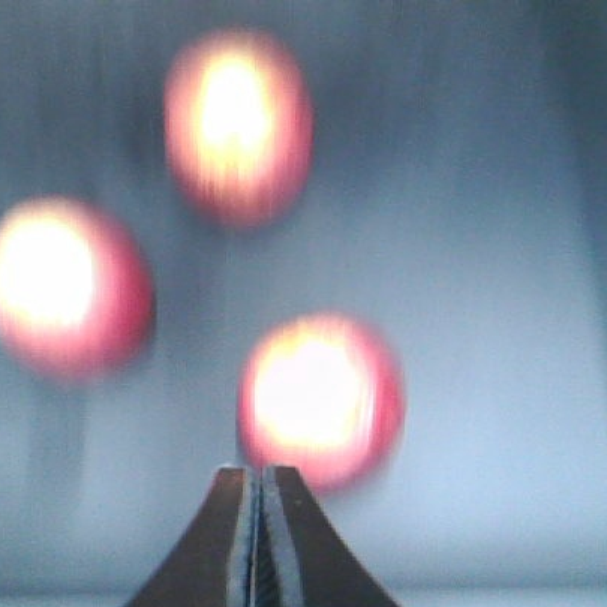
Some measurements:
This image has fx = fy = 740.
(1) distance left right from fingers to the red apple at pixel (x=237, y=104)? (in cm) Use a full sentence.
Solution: With respect to the gripper tips, the lateral displacement of the red apple at pixel (x=237, y=104) is 1.1 centimeters to the left.
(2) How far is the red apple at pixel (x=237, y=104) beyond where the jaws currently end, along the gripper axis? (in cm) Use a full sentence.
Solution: Projected onto the approach axis, the distance from the fingertips to the red apple at pixel (x=237, y=104) comes to 28.1 centimeters.
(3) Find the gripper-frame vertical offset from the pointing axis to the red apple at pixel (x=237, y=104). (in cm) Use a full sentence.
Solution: In the gripper's own frame, the vertical correction needed to align with the red apple at pixel (x=237, y=104) is 4.6 centimeters up.
